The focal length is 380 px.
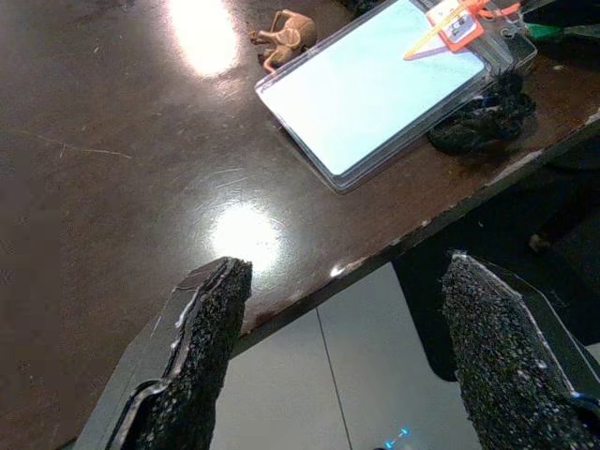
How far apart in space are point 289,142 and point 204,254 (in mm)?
64

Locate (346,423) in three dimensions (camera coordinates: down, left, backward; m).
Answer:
(0.394, -0.086, -0.752)

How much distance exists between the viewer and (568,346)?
0.230 ft

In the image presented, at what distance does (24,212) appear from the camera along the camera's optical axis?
17.7cm

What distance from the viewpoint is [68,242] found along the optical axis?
0.165 metres

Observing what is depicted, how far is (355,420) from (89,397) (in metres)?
0.725

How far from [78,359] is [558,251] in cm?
92.2

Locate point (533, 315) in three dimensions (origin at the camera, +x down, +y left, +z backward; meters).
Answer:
(0.018, -0.046, -0.075)

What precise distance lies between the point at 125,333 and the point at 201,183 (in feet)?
0.227

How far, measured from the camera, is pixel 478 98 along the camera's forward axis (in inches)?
6.36

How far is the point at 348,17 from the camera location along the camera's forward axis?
0.212 m

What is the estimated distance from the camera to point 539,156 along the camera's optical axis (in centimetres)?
15.5

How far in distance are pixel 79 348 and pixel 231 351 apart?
78 mm

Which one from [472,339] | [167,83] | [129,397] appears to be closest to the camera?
[129,397]

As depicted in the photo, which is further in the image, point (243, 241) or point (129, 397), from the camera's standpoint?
point (243, 241)

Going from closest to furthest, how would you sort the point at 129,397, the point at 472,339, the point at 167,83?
the point at 129,397
the point at 472,339
the point at 167,83

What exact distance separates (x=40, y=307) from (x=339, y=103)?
5.97 inches

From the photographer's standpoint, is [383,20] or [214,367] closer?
[214,367]

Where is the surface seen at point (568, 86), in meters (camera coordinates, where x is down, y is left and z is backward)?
(-0.060, -0.116, -0.165)

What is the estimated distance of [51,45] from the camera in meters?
0.237

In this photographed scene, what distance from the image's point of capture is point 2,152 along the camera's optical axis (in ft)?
0.649

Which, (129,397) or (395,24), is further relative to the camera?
(395,24)

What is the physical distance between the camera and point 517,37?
168 millimetres
